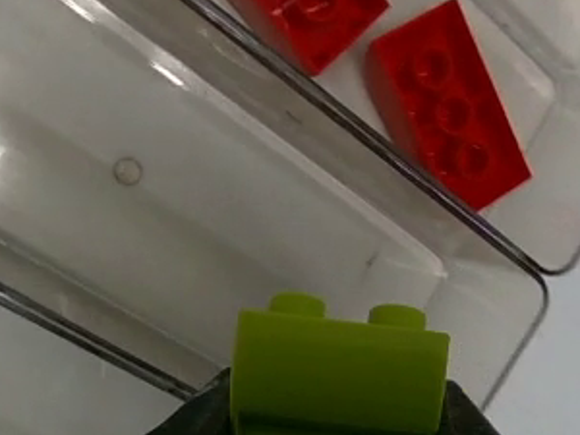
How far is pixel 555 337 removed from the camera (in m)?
0.291

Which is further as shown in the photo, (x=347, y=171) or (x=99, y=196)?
(x=347, y=171)

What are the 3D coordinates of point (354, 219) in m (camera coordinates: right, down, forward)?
(0.022, 0.001, 0.260)

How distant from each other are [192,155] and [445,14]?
0.292ft

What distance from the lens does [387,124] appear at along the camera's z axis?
25.5cm

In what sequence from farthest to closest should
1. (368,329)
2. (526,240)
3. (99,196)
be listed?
(526,240)
(99,196)
(368,329)

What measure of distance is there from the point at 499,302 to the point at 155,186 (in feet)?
0.439

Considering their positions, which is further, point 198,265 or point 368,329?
point 198,265

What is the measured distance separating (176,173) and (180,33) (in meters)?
0.041

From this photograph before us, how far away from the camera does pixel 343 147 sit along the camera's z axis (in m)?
0.257

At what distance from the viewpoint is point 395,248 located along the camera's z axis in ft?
0.872

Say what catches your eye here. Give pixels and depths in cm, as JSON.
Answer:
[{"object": "containers", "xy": [522, 290], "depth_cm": 28.4}]

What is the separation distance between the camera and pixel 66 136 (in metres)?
0.232

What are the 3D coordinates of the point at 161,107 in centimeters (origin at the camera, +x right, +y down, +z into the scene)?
(-3.8, -3.2, 23.9)

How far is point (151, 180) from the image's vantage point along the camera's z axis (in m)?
0.240

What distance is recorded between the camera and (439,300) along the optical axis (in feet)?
0.899

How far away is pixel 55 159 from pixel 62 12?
41 millimetres

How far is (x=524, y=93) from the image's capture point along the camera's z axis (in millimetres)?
278
